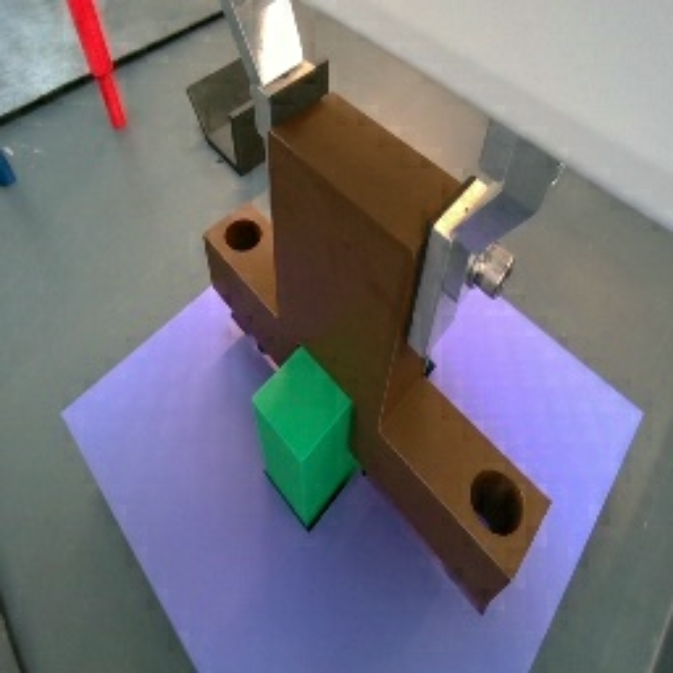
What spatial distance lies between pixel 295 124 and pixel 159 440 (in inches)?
5.77

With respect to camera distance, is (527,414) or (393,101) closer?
(527,414)

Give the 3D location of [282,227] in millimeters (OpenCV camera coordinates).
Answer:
(-18, -33, 160)

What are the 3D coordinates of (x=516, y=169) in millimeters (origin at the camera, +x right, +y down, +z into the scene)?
(42, -28, 91)

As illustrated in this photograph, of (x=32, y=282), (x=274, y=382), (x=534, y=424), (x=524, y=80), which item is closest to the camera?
(x=524, y=80)

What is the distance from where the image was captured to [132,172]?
0.409 meters

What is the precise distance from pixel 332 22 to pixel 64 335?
456mm

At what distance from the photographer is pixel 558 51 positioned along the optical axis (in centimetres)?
5.8

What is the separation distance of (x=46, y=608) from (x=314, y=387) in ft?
0.628

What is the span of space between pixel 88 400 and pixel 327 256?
165mm

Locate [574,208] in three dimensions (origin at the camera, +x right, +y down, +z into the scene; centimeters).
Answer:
(23.4, -9.3, 38.8)

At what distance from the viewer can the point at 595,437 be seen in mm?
222

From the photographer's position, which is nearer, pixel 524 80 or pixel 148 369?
pixel 524 80

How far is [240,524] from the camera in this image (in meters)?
0.200

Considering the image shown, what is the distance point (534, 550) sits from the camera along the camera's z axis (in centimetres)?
19.6

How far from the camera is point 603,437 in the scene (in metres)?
0.222

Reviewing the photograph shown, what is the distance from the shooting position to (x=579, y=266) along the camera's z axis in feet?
1.164

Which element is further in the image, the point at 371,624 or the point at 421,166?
the point at 371,624

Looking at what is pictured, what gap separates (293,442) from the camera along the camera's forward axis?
0.161 m

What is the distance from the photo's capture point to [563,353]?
0.247 metres

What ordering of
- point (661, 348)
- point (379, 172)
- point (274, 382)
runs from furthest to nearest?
point (661, 348)
point (274, 382)
point (379, 172)

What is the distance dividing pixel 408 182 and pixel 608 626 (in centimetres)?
22.9

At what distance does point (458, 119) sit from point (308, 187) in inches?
15.03
